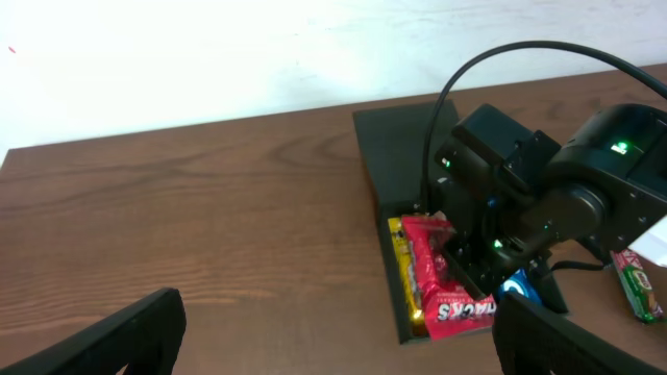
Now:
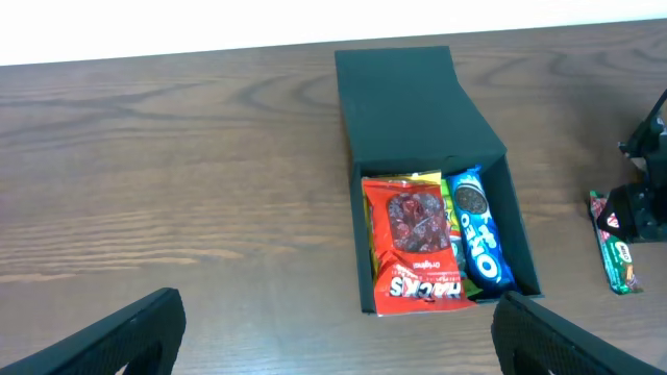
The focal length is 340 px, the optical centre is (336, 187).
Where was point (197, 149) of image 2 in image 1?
[236, 201]
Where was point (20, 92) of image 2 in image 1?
[91, 161]
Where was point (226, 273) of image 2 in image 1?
[263, 311]
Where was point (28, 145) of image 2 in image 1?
[95, 204]
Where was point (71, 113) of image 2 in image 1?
[130, 175]
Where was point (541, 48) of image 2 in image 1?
[537, 98]
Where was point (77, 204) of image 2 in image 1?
[133, 253]
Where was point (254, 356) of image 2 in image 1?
out of view
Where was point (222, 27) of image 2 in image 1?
[256, 99]
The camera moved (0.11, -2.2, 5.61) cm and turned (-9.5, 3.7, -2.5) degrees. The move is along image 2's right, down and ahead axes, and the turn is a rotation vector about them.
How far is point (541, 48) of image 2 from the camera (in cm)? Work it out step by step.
In image 1: (537, 98)
Lens distortion: small
Corrected for the turn = (537, 98) rotated by (9.5, -3.7, 2.5) degrees = (524, 48)
Parallax in x = 524 - 541 = -17 px
Pixels from centre = 524 - 336 = 188 px
Depth = (focal length × move right - pixels from centre × move ahead) / parallax = (340 × 0.11 - 188 × 5.61) / (-17) = (37.4 - 1054.68) / (-17) = -1017.28 / (-17) = 59.8 cm
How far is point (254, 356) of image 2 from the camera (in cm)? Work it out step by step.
In image 1: out of view, so can't triangulate
Depth ≈ 42.0 cm
